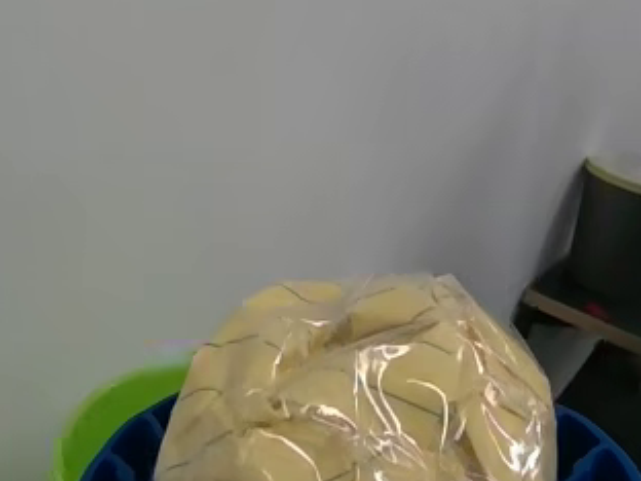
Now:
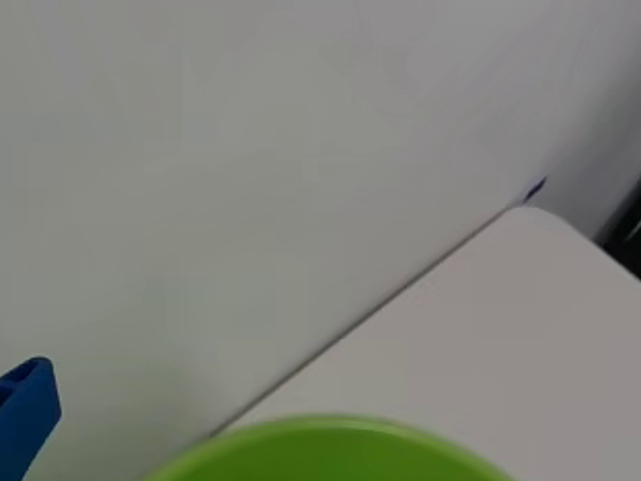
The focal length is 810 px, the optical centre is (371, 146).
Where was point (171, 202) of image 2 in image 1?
[111, 295]
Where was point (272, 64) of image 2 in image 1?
[162, 214]
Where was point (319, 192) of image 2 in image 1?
[196, 313]
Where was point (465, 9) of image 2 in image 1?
[271, 196]
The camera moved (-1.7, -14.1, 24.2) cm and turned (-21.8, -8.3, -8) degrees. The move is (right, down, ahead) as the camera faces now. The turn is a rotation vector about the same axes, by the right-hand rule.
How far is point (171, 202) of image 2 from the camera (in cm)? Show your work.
In image 1: (111, 295)
Lens distortion: small
With the camera's turn undone = (111, 295) rotated by (21.8, 8.3, 8) degrees = (238, -45)
Parallax in y = -45 - 202 = -247 px
Pixels from centre = -45 - 146 = -191 px
Depth = (focal length * move down - pixels from centre * move ahead) / parallax = (810 * (-14.1) - (-191) * 24.2) / (-247) = (-11421 - (-4622.2)) / (-247) = -6798.8 / (-247) = 27.5 cm
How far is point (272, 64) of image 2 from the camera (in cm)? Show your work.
In image 1: (162, 214)
Lens distortion: small
With the camera's turn undone = (162, 214) rotated by (21.8, 8.3, 8) degrees = (292, -122)
Parallax in y = -122 - 64 = -186 px
Pixels from centre = -122 - 146 = -268 px
Depth = (focal length * move down - pixels from centre * move ahead) / parallax = (810 * (-14.1) - (-268) * 24.2) / (-186) = (-11421 - (-6485.6)) / (-186) = -4935.4 / (-186) = 26.5 cm
